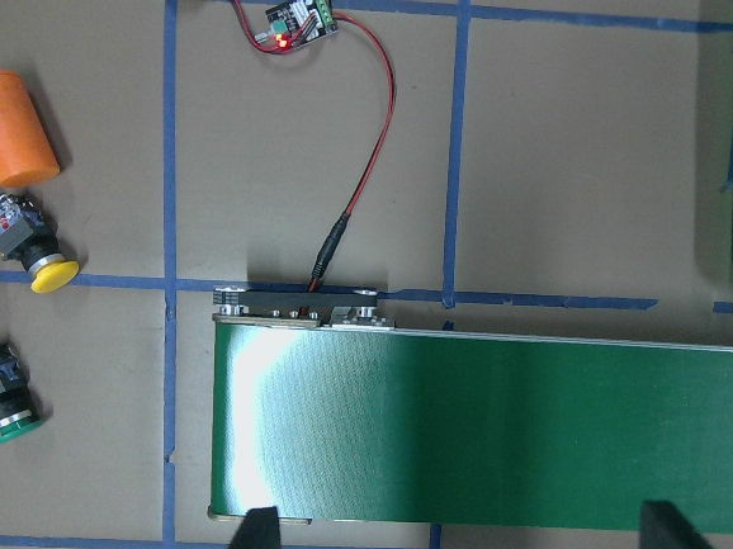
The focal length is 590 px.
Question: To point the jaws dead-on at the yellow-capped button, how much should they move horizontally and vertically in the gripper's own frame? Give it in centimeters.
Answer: 29.9 centimeters left, 4.7 centimeters up

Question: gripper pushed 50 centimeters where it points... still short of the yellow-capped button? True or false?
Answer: false

